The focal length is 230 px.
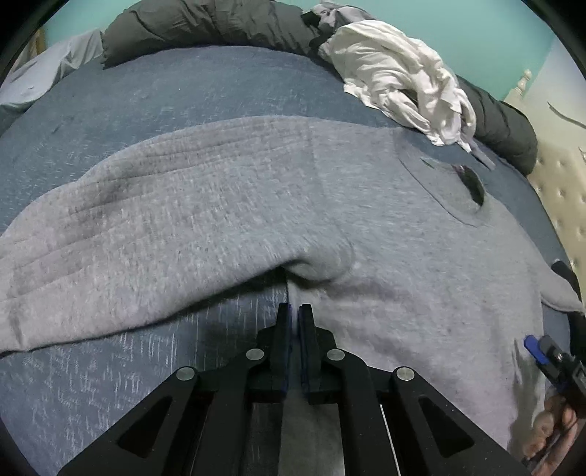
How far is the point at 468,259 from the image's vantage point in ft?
0.668

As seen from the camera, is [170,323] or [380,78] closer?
[170,323]

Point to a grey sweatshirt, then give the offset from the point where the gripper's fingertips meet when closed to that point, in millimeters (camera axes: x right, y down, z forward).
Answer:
(256, 204), offset (-27, -67, 29)

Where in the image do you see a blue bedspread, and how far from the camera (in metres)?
(175, 87), 0.251 metres

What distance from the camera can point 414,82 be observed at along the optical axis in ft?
1.004

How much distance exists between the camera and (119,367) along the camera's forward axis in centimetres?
9.0

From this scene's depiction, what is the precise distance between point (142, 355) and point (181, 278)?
5.6 cm

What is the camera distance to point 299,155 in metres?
0.199

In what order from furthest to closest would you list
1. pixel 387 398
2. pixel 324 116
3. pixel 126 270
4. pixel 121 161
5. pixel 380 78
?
pixel 380 78 → pixel 324 116 → pixel 121 161 → pixel 126 270 → pixel 387 398

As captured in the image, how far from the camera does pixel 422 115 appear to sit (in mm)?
355

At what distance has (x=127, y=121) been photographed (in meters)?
0.193

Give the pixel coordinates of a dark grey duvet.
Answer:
(205, 26)

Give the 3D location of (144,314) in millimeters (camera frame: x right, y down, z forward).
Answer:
(-81, 36, 100)

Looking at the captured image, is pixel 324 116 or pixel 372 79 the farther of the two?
pixel 372 79

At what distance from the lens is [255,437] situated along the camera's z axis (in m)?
0.093

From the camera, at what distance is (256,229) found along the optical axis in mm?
147

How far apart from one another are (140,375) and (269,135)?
0.219 metres

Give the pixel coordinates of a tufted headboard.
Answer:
(564, 190)

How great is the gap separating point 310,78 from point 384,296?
17.34 inches

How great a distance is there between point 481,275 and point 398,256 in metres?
0.141

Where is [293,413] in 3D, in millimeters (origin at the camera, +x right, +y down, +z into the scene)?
(0, 92, 102)
